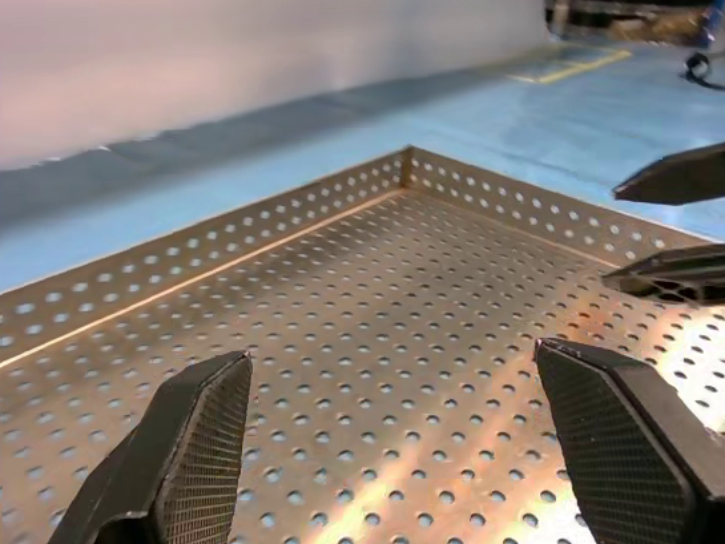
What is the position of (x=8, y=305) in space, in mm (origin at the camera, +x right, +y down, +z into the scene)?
(-185, 17, 264)

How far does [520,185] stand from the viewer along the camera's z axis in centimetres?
39.8

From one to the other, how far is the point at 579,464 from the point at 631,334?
0.812 ft

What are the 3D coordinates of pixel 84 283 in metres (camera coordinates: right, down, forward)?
(-0.157, 0.007, 0.289)

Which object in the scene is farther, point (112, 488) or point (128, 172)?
point (128, 172)

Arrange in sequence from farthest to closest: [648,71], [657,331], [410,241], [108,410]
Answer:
[648,71]
[410,241]
[657,331]
[108,410]

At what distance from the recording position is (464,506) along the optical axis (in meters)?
0.207

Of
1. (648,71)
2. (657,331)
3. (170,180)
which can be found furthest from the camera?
(648,71)

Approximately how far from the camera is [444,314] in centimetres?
31.3

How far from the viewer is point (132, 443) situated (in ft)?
0.224

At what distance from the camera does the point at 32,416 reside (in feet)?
0.765

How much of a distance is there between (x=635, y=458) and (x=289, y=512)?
6.32 inches

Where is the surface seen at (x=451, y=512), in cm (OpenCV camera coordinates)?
(3.5, 9.5, 20.4)

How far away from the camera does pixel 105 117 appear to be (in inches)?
21.84

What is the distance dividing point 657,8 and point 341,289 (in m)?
1.165

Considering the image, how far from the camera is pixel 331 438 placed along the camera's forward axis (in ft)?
0.761

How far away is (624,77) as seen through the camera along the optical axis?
89.2 cm

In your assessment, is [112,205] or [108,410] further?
[112,205]

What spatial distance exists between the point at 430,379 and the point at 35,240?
30.8cm

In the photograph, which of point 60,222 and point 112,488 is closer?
point 112,488

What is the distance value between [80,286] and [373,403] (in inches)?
6.96

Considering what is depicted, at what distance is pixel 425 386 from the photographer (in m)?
0.263

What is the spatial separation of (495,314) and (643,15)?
44.67 inches
